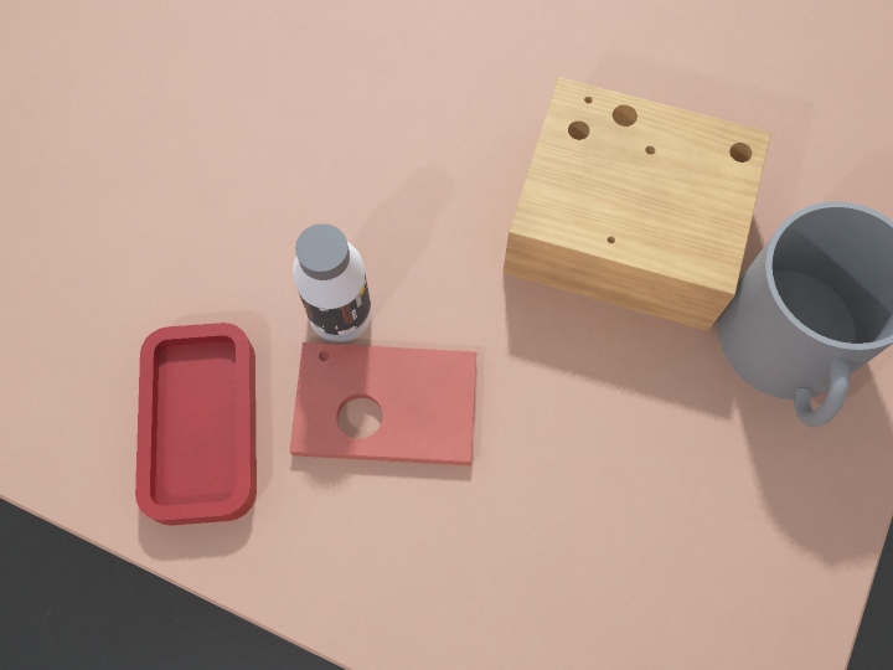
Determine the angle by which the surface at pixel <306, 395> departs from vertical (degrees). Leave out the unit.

90

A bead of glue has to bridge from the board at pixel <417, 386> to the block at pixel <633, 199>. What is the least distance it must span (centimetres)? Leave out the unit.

6.3

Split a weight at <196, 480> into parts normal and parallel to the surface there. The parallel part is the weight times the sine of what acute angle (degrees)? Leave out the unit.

0

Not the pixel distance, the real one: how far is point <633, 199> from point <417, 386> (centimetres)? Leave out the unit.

18.1

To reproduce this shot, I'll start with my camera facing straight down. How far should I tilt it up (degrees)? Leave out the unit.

20

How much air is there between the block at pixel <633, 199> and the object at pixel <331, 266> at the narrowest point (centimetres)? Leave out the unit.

9.2

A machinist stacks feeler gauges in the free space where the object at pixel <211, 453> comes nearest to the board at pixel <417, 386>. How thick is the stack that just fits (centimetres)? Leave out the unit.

2.3

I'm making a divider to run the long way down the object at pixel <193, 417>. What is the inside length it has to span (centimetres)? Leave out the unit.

10.7

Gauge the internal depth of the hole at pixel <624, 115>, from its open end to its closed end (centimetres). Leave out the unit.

1.2

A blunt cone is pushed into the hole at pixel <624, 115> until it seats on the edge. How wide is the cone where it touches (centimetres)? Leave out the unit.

1.6

